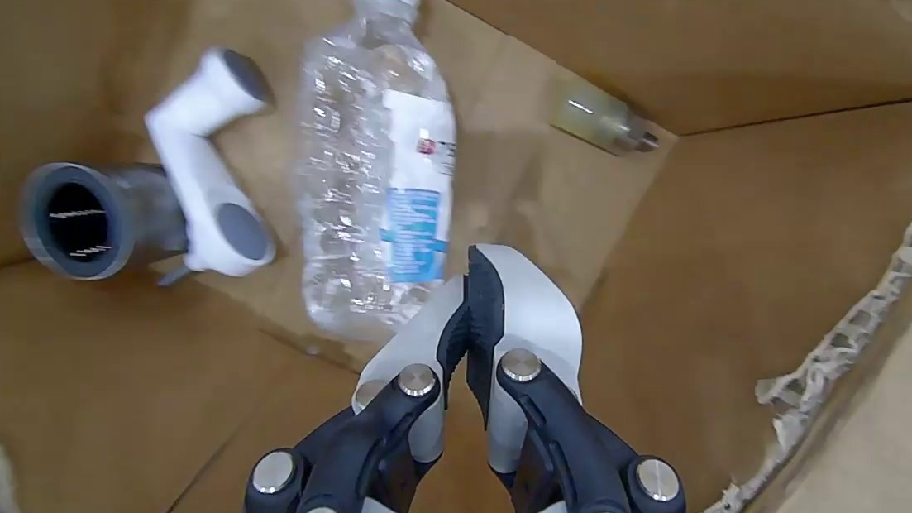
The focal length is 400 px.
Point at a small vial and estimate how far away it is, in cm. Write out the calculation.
Location: (603, 118)
Edges: (551, 94), (657, 147)
Apparent size = sqrt((657 - 551)^2 + (147 - 94)^2) = 119 px
Real size: about 6.6 cm
Depth = focal length * real size / apparent size = 400 * 6.6 / 119 = 22.2 cm
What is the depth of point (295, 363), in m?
0.23
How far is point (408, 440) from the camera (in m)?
0.08
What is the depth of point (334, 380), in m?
0.23
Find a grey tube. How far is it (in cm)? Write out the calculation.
Location: (75, 222)
Edges: (102, 166), (102, 280)
Apparent size = 280 - 166 = 114 px
Real size: about 4.9 cm
Depth = focal length * real size / apparent size = 400 * 4.9 / 114 = 17.2 cm
